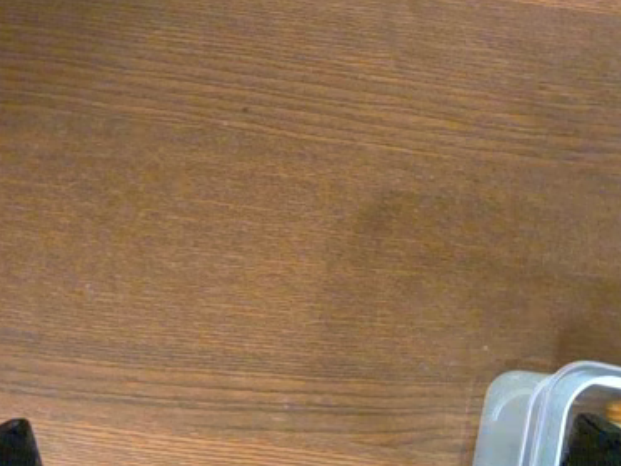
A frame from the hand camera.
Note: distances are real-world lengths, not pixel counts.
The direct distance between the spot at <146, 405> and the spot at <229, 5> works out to 24.5 cm.
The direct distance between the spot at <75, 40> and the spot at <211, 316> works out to 18.9 cm.
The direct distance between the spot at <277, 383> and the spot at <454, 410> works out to 10.0 cm.
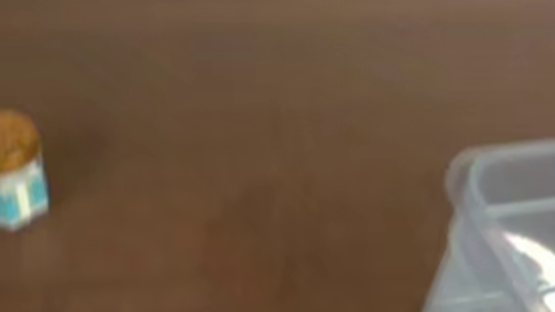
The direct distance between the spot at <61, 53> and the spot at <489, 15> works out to 34.2 cm.
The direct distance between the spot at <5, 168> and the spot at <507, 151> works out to 22.7 cm.
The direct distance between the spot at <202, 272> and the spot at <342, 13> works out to 28.1 cm.
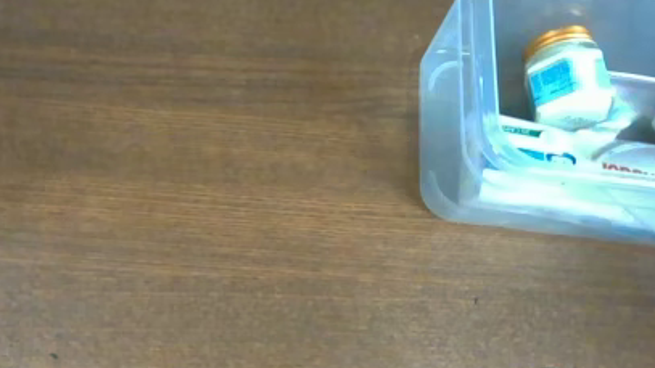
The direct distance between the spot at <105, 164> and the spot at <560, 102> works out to 25.5 cm.
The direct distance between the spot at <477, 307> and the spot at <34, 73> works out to 28.1 cm.
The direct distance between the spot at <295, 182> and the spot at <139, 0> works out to 14.9 cm.
